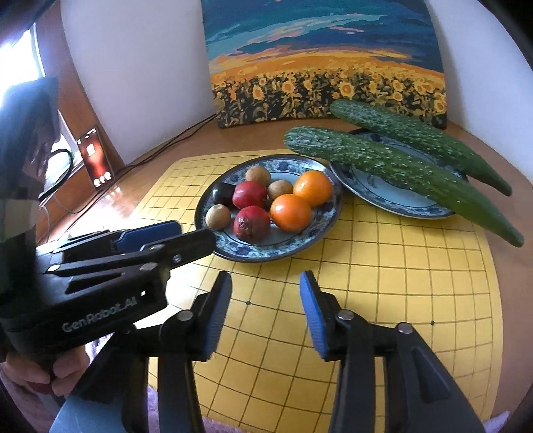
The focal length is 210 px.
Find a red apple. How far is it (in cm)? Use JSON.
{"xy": [249, 193], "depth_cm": 18.2}
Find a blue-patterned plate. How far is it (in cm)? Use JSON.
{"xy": [280, 244], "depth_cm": 16.9}
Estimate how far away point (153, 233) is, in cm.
14.1
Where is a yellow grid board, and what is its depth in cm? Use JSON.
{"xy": [391, 268], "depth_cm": 13.5}
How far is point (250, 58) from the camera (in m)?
0.307
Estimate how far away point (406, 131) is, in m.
0.179
